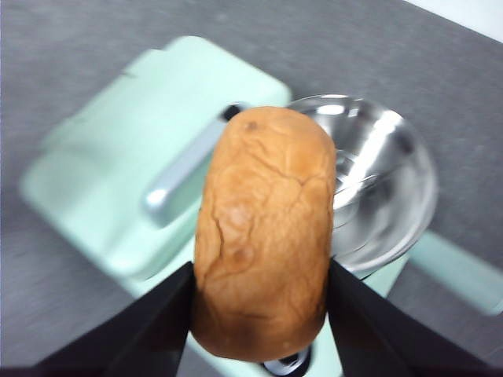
**how wide is the potato, more than 0.056 metres?**
no

**What's the end-to-end length of the potato? Reply in plain English.**
The estimated length of the potato is 0.08 metres.

**Find the depth of the potato. Reply in plain English.**
The distance from the camera to the potato is 0.10 metres.

